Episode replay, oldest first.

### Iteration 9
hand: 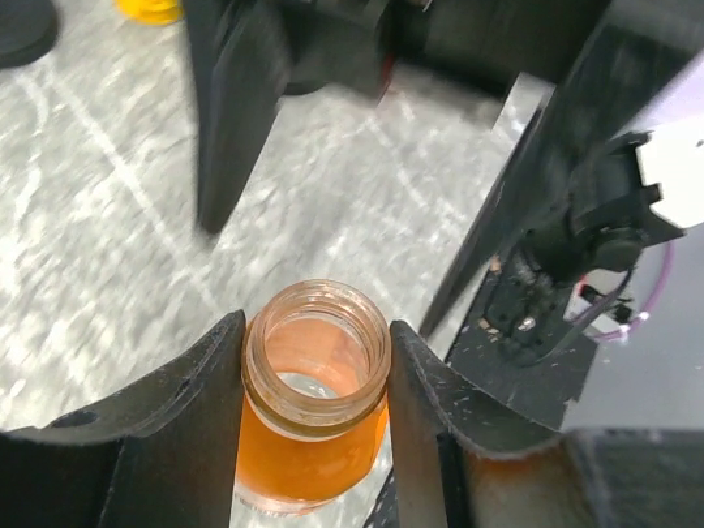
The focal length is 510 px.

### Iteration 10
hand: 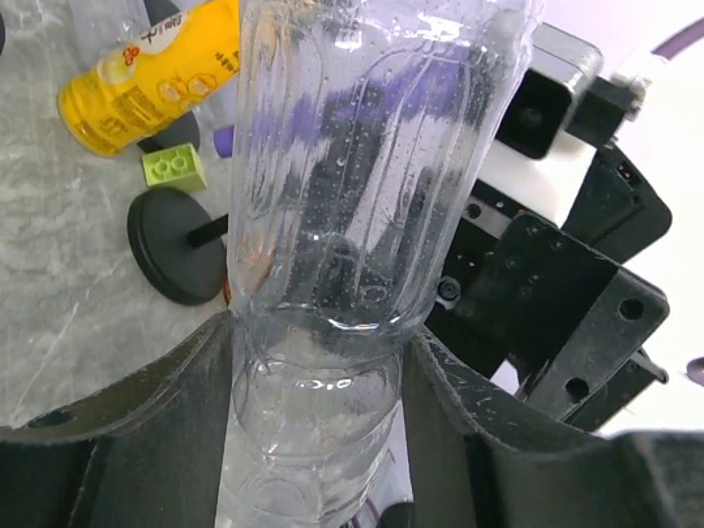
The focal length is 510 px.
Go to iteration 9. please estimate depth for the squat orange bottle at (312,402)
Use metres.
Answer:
0.127
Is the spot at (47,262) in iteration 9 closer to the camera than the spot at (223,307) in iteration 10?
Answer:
Yes.
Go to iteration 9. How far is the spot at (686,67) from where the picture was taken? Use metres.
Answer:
0.104
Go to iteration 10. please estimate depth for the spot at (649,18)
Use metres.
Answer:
0.546
